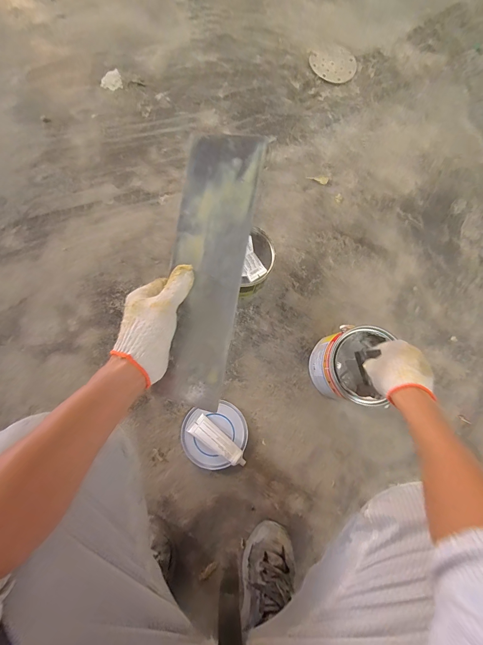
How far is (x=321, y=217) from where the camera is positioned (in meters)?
0.789

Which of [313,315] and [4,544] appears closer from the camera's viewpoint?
[4,544]

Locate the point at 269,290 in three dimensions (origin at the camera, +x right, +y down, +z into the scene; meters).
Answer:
(0.072, -0.082, 0.750)

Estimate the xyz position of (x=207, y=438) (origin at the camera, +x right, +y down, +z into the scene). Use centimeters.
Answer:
(-7.6, 26.3, 65.2)

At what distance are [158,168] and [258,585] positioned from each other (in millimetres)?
992

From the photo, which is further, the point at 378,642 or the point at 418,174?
the point at 418,174

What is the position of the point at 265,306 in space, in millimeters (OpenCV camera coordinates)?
(63, -41, 741)

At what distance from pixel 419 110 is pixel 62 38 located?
1.107 metres

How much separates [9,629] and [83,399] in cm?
23.2

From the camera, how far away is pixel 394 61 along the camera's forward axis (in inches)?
34.83

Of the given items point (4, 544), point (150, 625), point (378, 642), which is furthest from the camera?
point (150, 625)

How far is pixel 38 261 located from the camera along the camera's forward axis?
2.395 ft

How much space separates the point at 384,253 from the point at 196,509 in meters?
0.788

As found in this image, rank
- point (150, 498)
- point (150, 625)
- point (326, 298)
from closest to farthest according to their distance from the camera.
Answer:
1. point (150, 625)
2. point (150, 498)
3. point (326, 298)

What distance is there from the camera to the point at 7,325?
699mm

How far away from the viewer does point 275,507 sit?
65.3 cm

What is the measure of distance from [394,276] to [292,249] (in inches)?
11.06

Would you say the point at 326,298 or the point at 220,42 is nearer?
the point at 326,298

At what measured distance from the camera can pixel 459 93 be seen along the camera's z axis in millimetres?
871

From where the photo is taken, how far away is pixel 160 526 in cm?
60.8

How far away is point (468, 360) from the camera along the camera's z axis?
72.9 cm

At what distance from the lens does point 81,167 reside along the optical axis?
2.635 ft

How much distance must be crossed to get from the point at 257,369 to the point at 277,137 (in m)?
0.657
